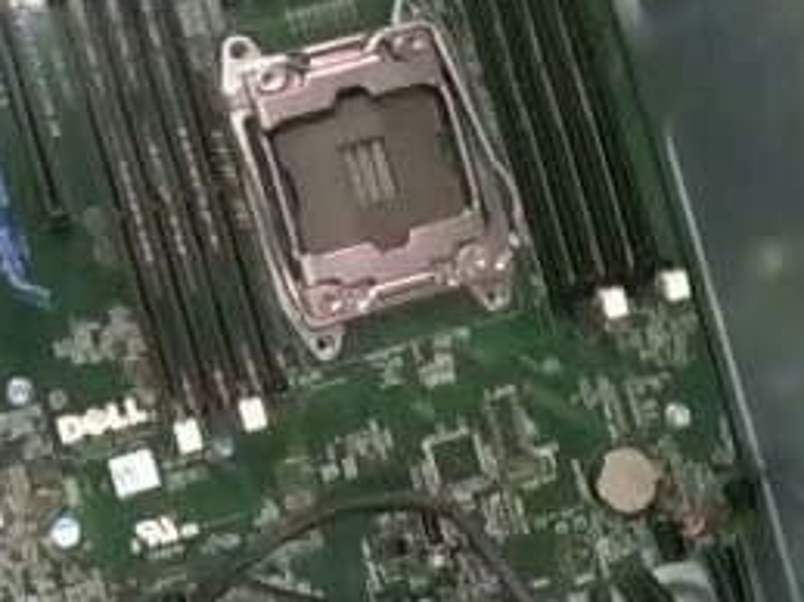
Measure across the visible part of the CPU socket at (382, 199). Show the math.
True size ≈ 8.4 cm
Opposite edges: (339, 41), (410, 302)
Size in the image = sqrt((410 - 339)^2 + (302 - 41)^2) = 270 px
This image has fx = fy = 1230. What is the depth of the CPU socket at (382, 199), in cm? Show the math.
Distance = focal length * true size / size in the image = 1230 * 8.4 / 270 = 38.3 cm
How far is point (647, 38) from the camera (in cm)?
38.1
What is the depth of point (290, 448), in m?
0.376
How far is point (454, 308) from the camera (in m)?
0.381
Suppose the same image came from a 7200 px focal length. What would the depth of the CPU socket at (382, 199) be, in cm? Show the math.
Distance = focal length * true size / size in the image = 7200 * 8.4 / 270 = 224.0 cm
